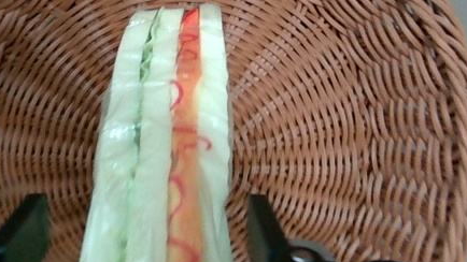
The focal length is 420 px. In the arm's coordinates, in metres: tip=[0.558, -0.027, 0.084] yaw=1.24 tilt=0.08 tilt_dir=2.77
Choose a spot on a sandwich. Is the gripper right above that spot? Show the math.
Sandwich: at (163, 165)
Spot straight below the gripper: (150, 207)
Gap right in the image ≈ 0.006 m
Gap up in the image ≈ 0.021 m
Image right, in the arm's axes = (cos(yaw), sin(yaw)) = (cos(1.24), sin(1.24)) = (0.325, 0.946)
Image up, in the arm's axes = (-sin(yaw), cos(yaw)) = (-0.946, 0.325)
Move = gap right · image right + gap up · image up = 0.006 · (0.325, 0.946) + 0.021 · (-0.946, 0.325) = (-0.018, 0.013) m
New position = tip + move = (0.558, -0.027) + (-0.018, 0.013) = (0.540, -0.014) m
Length of the move = √((-0.018)² + 0.013²) = 0.022 m
Lined up (within 0.02 m)? 0.022 ≥ 0.02, so no
